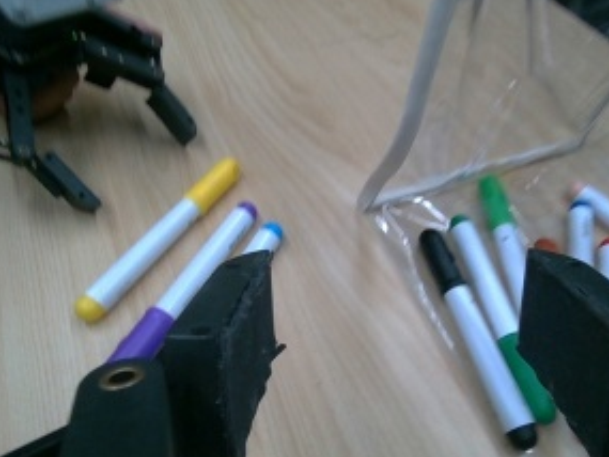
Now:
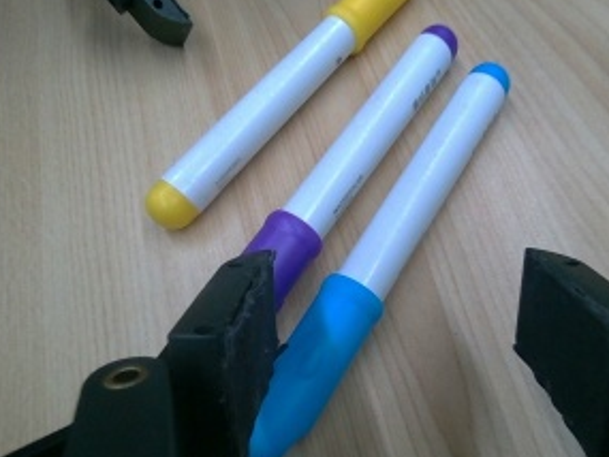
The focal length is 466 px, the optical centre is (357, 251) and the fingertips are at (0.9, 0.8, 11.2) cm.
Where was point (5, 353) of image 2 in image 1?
out of view
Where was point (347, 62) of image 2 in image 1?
[196, 222]
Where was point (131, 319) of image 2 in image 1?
[64, 374]
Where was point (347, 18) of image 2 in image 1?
[194, 199]
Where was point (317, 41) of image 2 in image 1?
[177, 213]
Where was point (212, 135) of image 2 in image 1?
[116, 265]
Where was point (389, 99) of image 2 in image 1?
[219, 242]
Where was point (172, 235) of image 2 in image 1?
[89, 326]
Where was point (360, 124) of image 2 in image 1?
[200, 257]
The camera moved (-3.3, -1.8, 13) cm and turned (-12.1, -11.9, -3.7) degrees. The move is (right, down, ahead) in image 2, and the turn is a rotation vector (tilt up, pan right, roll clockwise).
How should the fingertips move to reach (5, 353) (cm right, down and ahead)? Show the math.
Same point in image 1: out of view, so can't triangulate
Estimated depth ≈ 12.8 cm
Right of the camera = (x − centre x) × depth ÷ focal length = (5 − 357) × 12.8 ÷ 466 = -9.7 cm
Down from the camera = (y − centre y) × depth ÷ focal length = (353 − 251) × 12.8 ÷ 466 = 2.8 cm
Offset = (right, down, depth) − fingertips = (-9.7, 2.8, 12.8) − (0.9, 0.8, 11.2) = (-10.6, 2.0, 1.6) cm
Between the fingers? no
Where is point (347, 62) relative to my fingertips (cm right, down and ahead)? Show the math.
Same point in image 1: (196, 222)
Lens distortion: small
With the camera's turn undone = (196, 222) rotated by (12.1, 11.9, 3.7) degrees = (300, 117)
Disparity in y = 117 − 62 = 55 px
Pixels from centre = 117 − 251 = -134 px
Depth = (focal length × move down − pixels from centre × move ahead) ÷ disparity = (466 × (-1.8) − (-134) × 13) ÷ 55 = (-838.8 − (-1742)) ÷ 55 = 903.2 ÷ 55 = 16.4 cm
Right of the camera = (x − centre x) × depth ÷ focal length = (347 − 357) × 16.4 ÷ 466 = -0.4 cm
Down from the camera = (y − centre y) × depth ÷ focal length = (62 − 251) × 16.4 ÷ 466 = -6.7 cm
Offset = (right, down, depth) − fingertips = (-0.4, -6.7, 16.4) − (0.9, 0.8, 11.2) = (-1.3, -7.5, 5.2) cm
Between the fingers? no
